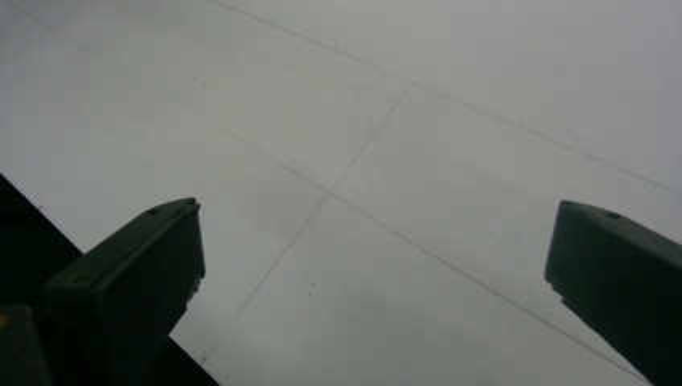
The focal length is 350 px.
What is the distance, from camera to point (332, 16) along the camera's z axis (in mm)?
264

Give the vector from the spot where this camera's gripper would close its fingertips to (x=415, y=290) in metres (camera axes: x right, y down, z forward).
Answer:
(0.029, 0.042, 0.061)

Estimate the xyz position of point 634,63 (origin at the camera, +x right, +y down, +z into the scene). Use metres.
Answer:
(0.179, -0.079, 0.212)

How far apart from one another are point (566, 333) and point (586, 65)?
16.3cm

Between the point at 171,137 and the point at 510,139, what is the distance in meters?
0.215

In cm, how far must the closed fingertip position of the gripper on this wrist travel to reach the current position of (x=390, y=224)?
8.0

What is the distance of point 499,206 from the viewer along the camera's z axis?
0.185 m

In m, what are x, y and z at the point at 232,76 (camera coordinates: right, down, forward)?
(-0.078, -0.084, 0.251)

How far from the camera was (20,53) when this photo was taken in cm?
29.3

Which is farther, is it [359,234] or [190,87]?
[190,87]

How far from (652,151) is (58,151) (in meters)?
0.369

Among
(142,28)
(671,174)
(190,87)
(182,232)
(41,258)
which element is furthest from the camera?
(142,28)

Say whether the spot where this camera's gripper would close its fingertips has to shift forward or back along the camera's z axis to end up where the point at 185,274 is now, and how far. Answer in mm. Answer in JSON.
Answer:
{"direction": "back", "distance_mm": 30}

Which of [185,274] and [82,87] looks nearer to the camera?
[185,274]

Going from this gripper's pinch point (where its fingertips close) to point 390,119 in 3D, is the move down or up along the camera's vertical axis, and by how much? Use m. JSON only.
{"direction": "up", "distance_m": 0.052}

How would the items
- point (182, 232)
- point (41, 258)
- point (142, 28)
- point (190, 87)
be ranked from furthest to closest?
point (142, 28), point (190, 87), point (41, 258), point (182, 232)

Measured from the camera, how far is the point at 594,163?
18.8 cm

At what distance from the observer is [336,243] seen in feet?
0.619

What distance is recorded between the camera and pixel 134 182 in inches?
8.78

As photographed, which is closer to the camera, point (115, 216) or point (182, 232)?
point (182, 232)

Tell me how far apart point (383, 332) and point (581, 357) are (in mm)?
87

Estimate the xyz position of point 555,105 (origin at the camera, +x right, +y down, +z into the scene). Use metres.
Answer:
(0.128, -0.052, 0.206)

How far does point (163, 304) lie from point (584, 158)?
0.212 metres

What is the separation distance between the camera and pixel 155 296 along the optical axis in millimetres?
70

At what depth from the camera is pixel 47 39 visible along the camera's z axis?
0.978ft

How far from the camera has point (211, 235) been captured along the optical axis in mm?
200

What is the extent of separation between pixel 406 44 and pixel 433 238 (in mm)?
141
